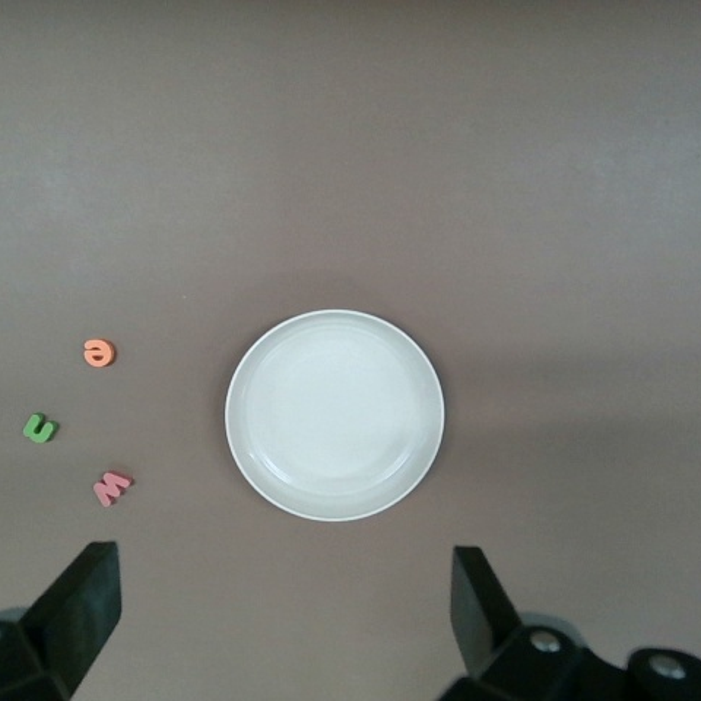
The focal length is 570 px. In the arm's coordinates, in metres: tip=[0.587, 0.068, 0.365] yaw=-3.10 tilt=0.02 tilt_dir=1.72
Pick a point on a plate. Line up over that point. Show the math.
Plate: pixel (335, 400)
Where the gripper would land: (311, 365)
Offset right in the image ≈ 0.021 m
Offset up in the image ≈ -0.034 m
Image right, in the arm's axes = (cos(yaw), sin(yaw)) = (cos(-3.10), sin(-3.10)) = (-0.999, -0.042)
Image up, in the arm's axes = (-sin(yaw), cos(yaw)) = (0.042, -0.999)
Move = offset right × image right + offset up × image up = 0.021 × (-0.999, -0.042) + (-0.034) × (0.042, -0.999) = (-0.022, 0.033) m
Target = tip + move = (0.587, 0.068) + (-0.022, 0.033) = (0.565, 0.101) m
Length of the move = √((-0.022)² + 0.033²) = 0.040 m
Lined up before moving (within 0.02 m)? 0.040 ≥ 0.02, so no
